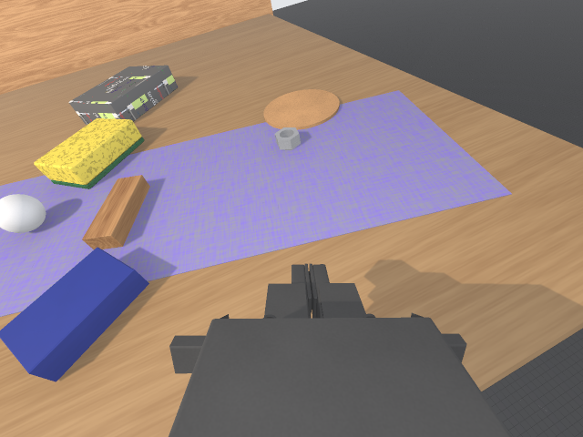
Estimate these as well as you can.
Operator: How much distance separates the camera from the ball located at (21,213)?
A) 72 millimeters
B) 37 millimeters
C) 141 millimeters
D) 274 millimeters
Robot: D)
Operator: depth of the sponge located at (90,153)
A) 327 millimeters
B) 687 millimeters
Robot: A)
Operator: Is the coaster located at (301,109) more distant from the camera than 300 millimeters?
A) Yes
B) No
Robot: A)
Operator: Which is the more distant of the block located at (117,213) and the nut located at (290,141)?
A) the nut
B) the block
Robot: A)
